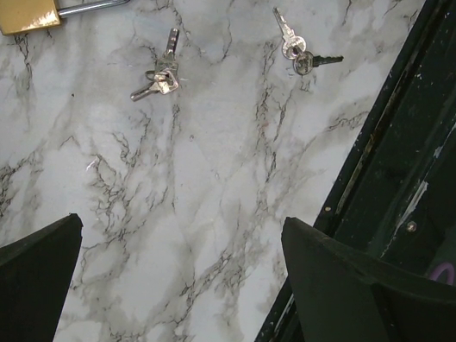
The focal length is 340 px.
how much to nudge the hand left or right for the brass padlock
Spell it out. left by twelve centimetres
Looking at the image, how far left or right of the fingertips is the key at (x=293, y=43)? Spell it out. right by nine centimetres
